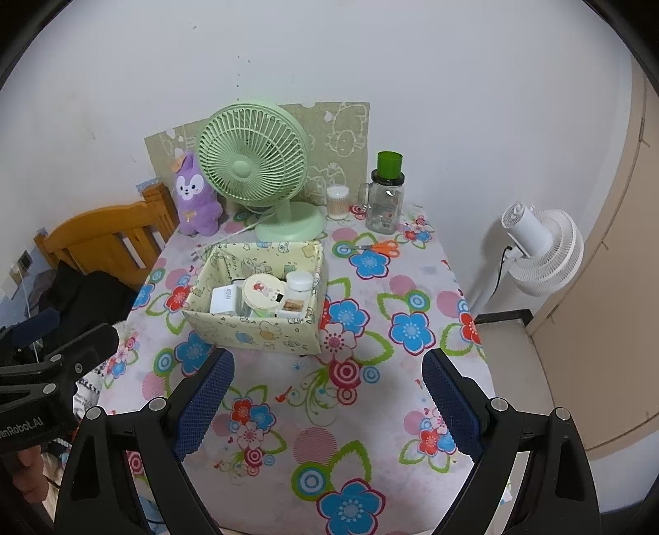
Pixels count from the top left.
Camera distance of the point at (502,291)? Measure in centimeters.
105cm
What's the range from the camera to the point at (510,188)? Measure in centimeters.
61cm
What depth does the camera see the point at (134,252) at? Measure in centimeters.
76cm
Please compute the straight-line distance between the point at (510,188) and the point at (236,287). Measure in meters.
0.82m
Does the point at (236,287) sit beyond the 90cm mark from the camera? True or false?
False
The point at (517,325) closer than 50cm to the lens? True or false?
False
